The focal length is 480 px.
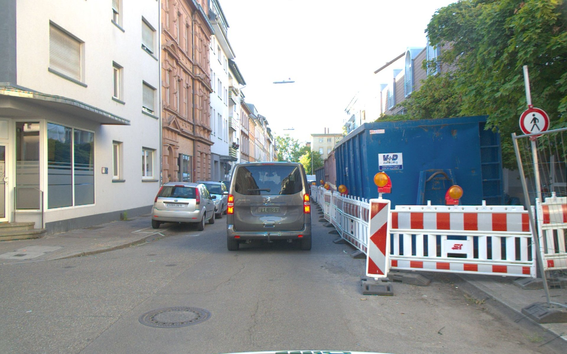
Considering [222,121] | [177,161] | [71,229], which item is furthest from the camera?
[222,121]

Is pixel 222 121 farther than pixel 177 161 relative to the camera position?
Yes

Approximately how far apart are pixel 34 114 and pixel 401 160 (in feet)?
31.0

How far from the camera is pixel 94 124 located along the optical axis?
1585cm

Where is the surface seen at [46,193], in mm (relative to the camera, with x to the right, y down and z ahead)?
(-6506, 509, 12827)

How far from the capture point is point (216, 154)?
37.3 m

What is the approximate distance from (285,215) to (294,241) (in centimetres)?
58

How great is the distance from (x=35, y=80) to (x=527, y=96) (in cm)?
1152

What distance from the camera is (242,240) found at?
9791 mm

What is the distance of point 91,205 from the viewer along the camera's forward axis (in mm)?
15575

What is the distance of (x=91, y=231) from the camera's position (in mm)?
14067

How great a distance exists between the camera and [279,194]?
9.71 m

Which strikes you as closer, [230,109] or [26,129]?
[26,129]

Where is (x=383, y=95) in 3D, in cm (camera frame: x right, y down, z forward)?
(1090, -855, 5429)

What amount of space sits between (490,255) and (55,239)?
34.1 feet

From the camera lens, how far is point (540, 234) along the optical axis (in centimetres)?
531

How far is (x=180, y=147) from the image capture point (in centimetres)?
2736

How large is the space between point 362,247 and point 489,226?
10.8ft

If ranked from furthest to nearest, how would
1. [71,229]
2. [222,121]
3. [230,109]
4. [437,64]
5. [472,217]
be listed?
[230,109]
[222,121]
[71,229]
[437,64]
[472,217]

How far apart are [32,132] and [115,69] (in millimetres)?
4256

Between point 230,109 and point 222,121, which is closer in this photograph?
point 222,121

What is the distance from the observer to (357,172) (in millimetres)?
10800

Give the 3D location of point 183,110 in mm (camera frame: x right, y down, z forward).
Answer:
(-6205, -3627, 28308)
